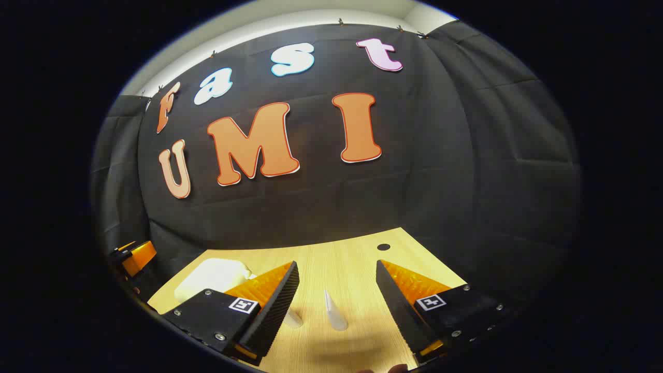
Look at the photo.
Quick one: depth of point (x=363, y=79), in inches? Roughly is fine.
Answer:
It's about 21 in away.
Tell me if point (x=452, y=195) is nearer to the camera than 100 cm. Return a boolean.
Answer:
true
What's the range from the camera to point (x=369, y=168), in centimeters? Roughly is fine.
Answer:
Around 67 cm.
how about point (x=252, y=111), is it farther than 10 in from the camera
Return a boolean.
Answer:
true
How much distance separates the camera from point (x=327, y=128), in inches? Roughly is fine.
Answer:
It's roughly 23 in from the lens.
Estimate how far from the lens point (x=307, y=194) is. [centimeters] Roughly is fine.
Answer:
That's 66 cm.
